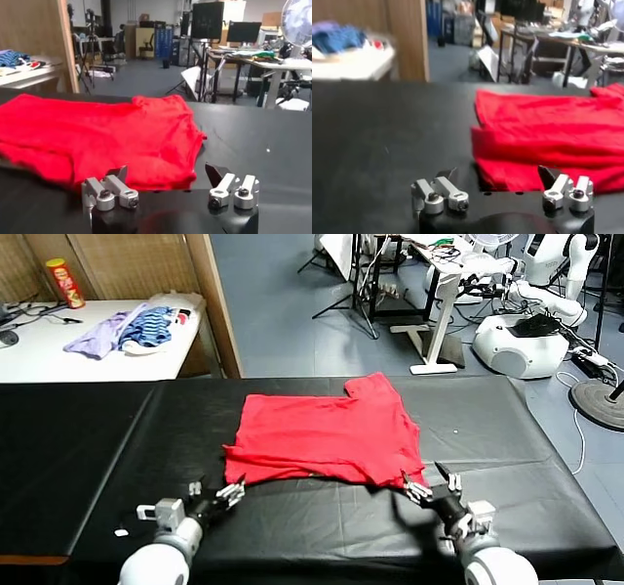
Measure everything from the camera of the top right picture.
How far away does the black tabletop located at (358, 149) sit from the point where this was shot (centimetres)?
29.8 centimetres
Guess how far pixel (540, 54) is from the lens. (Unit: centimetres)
384.9 centimetres
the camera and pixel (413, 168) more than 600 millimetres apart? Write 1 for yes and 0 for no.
0
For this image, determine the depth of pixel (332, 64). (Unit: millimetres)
663 millimetres
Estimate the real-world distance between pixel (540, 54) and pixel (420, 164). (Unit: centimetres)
401.1 centimetres
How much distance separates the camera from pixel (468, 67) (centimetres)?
391.0 centimetres
